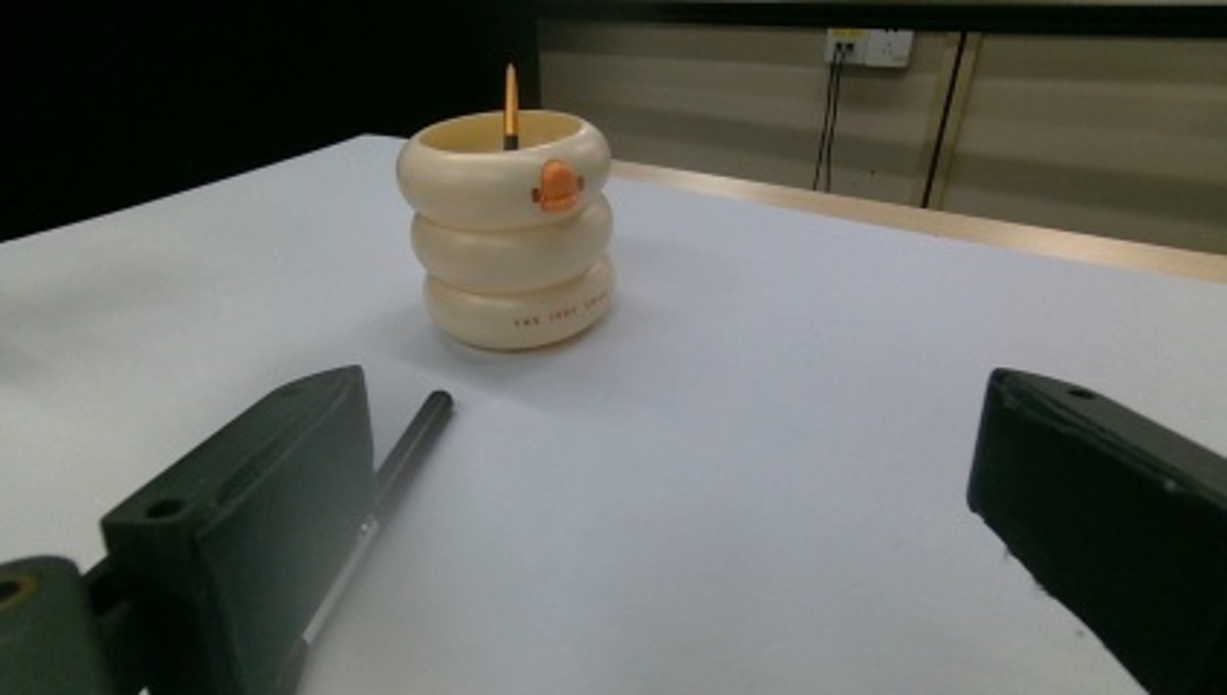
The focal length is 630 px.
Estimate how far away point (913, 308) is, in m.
0.338
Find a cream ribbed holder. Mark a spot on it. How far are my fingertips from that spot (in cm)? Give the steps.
Where the fingertips would meet: pixel (662, 382), depth: about 11.2 cm
Cream ribbed holder: pixel (513, 215), depth: about 27.2 cm
Ahead = object depth - fingertip depth = 27.2 - 11.2 = 16.0 cm
Right of the fingertips: about -5.2 cm
Down from the fingertips: about -6.3 cm
Straight-line distance = sqrt(ahead^2 + right^2 + down^2) = sqrt(16.0^2 + (-5.2)^2 + (-6.3)^2) = 18.0 cm
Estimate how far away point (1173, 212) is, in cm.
121.6
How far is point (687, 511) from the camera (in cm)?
22.5
